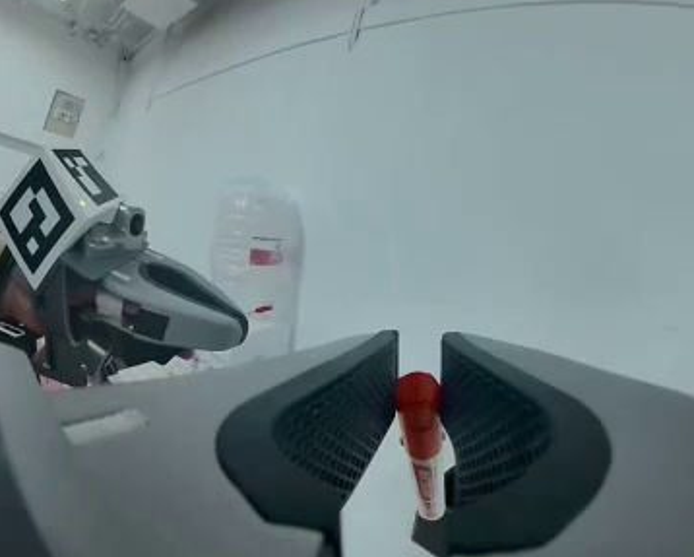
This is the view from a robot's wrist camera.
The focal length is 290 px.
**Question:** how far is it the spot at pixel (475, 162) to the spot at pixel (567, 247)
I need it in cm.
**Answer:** 37.3 cm.

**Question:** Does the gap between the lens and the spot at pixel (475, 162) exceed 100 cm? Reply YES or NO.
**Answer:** NO.

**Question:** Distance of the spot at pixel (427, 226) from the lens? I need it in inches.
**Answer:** 34.8 in.

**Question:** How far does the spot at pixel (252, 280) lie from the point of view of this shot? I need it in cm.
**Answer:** 109.6 cm.

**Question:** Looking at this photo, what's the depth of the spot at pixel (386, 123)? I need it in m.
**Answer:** 0.947 m.

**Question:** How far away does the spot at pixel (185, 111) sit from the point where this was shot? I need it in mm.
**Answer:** 1933 mm.

